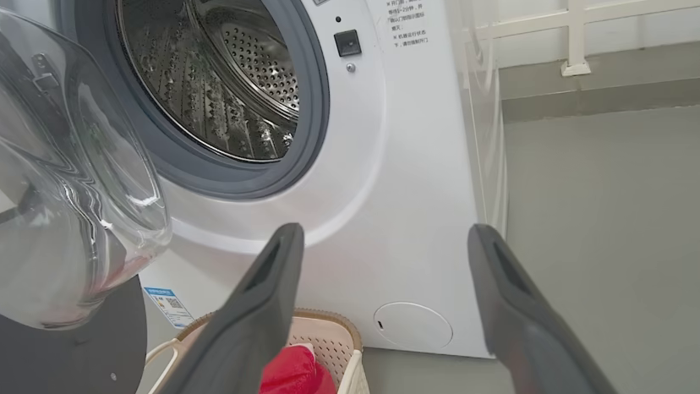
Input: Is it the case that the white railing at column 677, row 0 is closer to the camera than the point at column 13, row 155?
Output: nope
